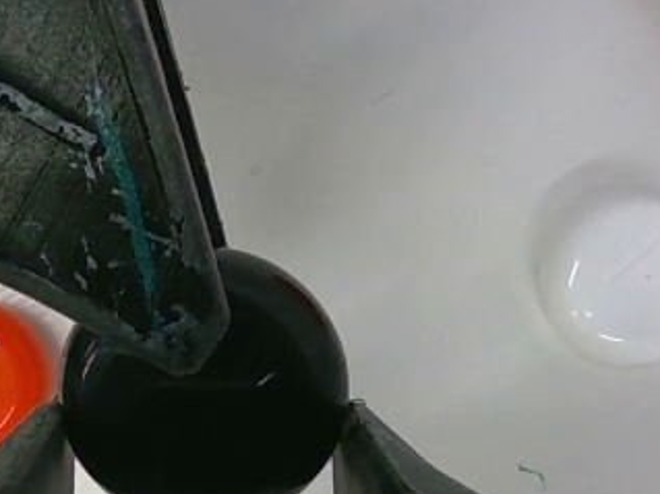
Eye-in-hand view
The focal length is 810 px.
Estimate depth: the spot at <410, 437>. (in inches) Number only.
9.7
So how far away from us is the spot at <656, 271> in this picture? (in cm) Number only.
23.5
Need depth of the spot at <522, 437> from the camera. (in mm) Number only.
249
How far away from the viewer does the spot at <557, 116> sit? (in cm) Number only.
25.7
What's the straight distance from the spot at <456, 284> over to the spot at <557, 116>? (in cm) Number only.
5.8
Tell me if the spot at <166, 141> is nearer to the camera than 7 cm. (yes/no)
No
